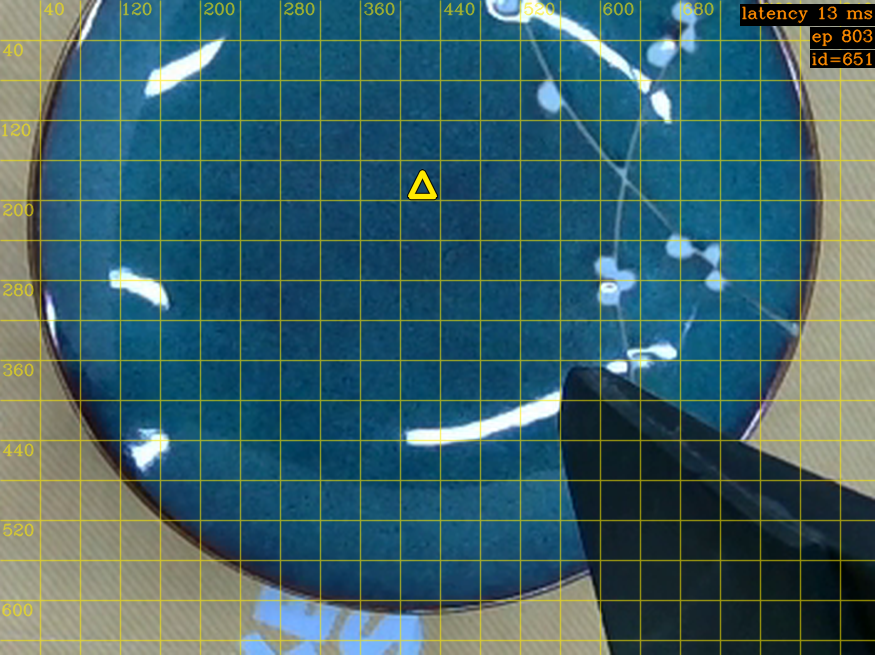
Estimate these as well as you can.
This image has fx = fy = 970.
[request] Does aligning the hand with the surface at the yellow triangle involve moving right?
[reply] yes
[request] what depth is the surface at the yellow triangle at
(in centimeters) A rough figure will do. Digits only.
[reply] 28
